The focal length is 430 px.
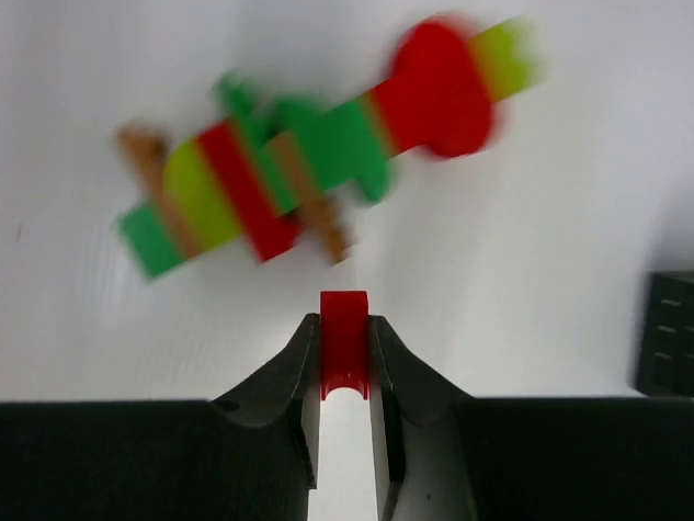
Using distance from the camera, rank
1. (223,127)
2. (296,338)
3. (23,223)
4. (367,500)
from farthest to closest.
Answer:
(367,500) → (23,223) → (223,127) → (296,338)

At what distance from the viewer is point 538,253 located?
251 millimetres

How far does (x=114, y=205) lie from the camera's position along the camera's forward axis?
0.223 meters

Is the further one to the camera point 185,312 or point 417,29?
point 185,312

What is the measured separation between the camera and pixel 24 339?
0.747 ft

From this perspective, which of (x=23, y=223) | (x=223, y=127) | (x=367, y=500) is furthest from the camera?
(x=367, y=500)

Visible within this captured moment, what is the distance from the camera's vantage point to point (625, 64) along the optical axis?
0.240 metres

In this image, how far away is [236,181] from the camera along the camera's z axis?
19.8cm

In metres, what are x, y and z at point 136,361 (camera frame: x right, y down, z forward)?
(-0.115, 0.055, 0.235)

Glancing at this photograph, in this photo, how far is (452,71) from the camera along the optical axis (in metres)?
0.200

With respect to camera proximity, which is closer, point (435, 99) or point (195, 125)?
point (435, 99)

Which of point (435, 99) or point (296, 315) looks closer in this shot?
point (435, 99)

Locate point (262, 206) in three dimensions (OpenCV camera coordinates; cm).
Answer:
(-3.9, -2.5, 20.0)

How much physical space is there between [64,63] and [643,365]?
357mm

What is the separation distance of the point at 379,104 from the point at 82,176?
0.154 meters

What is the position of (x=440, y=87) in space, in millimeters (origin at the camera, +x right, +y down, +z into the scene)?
(44, -81, 201)

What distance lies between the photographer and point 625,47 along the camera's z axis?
0.785 feet

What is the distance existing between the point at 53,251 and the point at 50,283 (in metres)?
0.017

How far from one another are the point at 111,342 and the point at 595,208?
28.5cm

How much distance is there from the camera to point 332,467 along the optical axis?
25.6 centimetres

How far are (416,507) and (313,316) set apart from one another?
0.092m

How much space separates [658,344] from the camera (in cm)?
24.4

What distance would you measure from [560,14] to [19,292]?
325 millimetres
